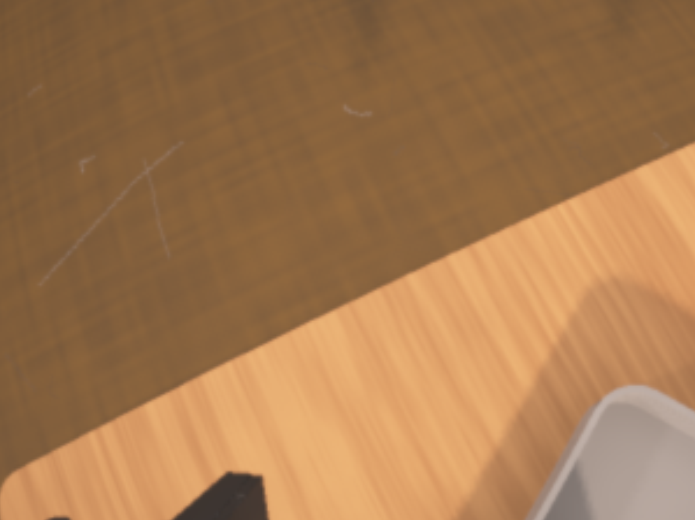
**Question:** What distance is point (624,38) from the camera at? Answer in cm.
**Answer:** Roughly 24.0 cm

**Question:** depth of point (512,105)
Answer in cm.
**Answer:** Roughly 23.4 cm

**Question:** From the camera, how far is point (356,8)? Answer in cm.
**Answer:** Roughly 26.0 cm

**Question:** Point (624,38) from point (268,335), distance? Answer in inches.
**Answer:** Roughly 6.9 in

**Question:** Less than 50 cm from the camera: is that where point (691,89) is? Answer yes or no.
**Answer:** Yes

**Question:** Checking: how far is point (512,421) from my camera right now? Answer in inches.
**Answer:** Roughly 7.7 in

